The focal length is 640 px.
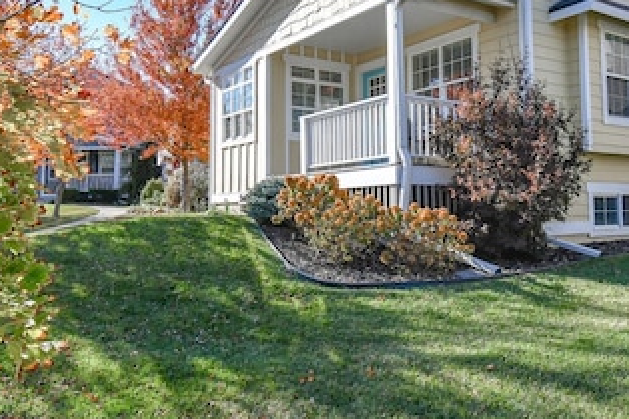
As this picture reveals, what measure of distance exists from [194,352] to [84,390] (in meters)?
0.81

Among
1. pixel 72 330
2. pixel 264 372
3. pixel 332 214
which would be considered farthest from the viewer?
pixel 332 214

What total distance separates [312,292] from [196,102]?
11.9m

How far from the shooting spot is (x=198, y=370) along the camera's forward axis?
4621 millimetres

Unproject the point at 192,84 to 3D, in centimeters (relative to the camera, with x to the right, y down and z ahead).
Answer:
(-320, -335, 1733)

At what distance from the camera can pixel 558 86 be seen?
9.43 m

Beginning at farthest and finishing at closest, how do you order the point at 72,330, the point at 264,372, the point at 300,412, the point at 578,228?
1. the point at 578,228
2. the point at 72,330
3. the point at 264,372
4. the point at 300,412

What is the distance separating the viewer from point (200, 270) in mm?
7076

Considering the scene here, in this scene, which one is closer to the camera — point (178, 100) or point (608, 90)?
point (608, 90)

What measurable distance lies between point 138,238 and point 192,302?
7.44 feet

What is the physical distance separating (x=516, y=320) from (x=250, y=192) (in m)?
5.13

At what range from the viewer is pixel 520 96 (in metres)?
7.95

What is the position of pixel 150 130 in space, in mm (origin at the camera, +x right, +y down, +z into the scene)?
(-4222, -2106, 17256)

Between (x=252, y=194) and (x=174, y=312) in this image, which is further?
(x=252, y=194)

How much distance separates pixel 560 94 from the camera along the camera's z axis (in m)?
9.45

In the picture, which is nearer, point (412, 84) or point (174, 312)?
point (174, 312)

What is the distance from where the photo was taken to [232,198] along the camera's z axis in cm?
1279

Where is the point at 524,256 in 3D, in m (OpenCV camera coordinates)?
(2.78, 0.62, 8.35)

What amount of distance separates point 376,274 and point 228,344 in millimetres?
2423

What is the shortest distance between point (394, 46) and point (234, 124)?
536 cm

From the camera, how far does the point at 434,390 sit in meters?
3.96

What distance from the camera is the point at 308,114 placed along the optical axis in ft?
35.7

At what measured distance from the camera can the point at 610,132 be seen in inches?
378
